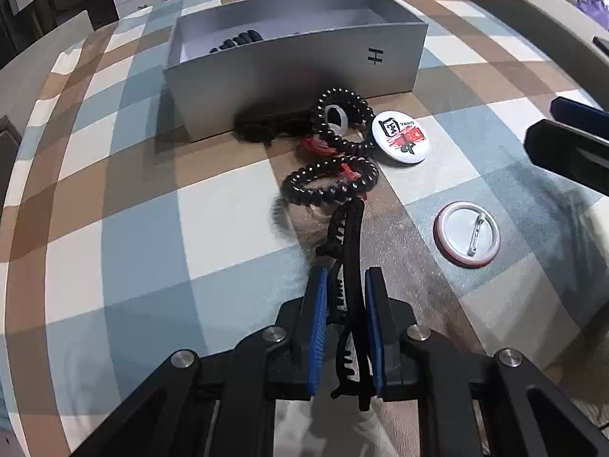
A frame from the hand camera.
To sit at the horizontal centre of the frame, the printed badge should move left.
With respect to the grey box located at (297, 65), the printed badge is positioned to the right in the frame.
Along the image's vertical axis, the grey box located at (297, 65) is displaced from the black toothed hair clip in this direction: up.
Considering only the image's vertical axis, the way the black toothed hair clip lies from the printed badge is down.
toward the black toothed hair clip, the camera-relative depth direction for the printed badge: closer
